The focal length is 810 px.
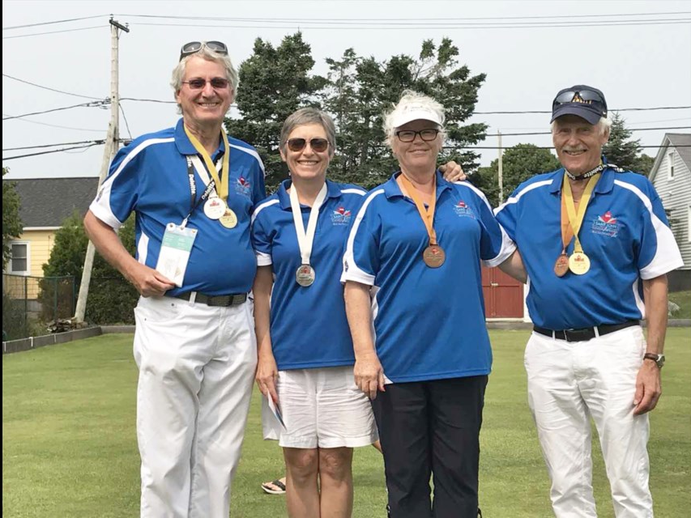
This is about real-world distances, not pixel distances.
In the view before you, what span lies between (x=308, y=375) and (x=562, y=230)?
1.44 meters

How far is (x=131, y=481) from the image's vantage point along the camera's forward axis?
6371 mm

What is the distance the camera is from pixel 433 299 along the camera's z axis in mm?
3729

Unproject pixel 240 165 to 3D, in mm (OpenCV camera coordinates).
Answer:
(-537, -481, 4173)

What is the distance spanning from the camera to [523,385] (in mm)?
11275

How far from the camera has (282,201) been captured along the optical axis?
417 centimetres

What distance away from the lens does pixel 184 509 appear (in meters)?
3.98

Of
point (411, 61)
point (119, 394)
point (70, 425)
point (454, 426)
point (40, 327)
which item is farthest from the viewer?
point (411, 61)

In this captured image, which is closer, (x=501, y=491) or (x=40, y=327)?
(x=501, y=491)

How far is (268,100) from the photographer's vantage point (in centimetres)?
3132

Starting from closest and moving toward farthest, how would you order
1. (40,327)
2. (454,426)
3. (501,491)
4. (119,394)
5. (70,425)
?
(454,426)
(501,491)
(70,425)
(119,394)
(40,327)

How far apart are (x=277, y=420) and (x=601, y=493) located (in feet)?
9.27

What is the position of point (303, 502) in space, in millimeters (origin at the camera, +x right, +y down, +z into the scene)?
(-215, 1244, 4149)

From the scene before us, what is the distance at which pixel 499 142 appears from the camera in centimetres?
4367

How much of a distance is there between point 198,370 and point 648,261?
2207 millimetres

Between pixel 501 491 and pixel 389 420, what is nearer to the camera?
pixel 389 420

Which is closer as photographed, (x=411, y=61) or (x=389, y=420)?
(x=389, y=420)

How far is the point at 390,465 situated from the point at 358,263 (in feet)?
3.15

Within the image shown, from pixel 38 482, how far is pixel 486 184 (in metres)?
29.2

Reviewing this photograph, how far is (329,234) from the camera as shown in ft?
13.4

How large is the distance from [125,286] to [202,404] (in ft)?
76.8

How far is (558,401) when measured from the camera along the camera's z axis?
3880 millimetres

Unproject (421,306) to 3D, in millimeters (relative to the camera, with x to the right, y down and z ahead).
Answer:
(351, 218, 3737)
